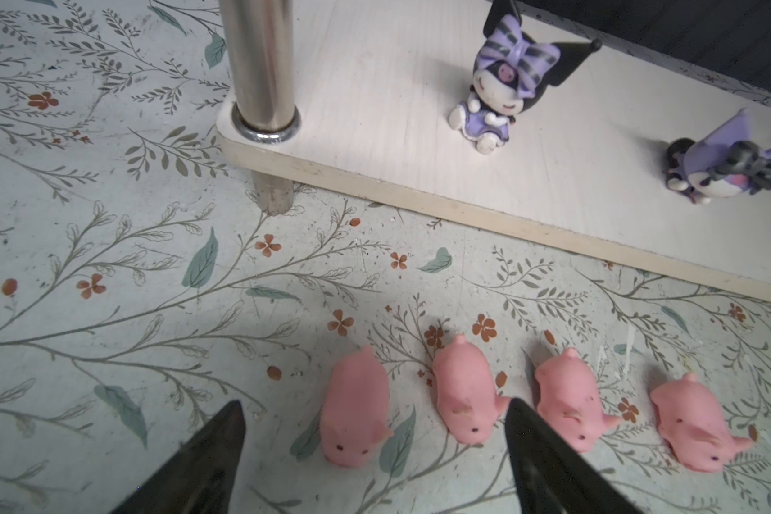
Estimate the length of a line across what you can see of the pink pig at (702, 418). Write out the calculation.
True span: about 3.6 cm
Edge pixels: (671, 444), (719, 404)
Apparent span = sqrt((719 - 671)^2 + (444 - 404)^2) = 62 px
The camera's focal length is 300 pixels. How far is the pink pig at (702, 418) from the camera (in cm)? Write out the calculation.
Depth = focal length * true span / apparent span = 300 * 3.6 / 62 = 17.4 cm
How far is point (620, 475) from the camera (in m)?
0.177
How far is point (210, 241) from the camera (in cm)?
17.9
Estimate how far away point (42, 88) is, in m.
0.194
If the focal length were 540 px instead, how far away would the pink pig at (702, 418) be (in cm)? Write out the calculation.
Depth = focal length * true span / apparent span = 540 * 3.6 / 62 = 31.4 cm
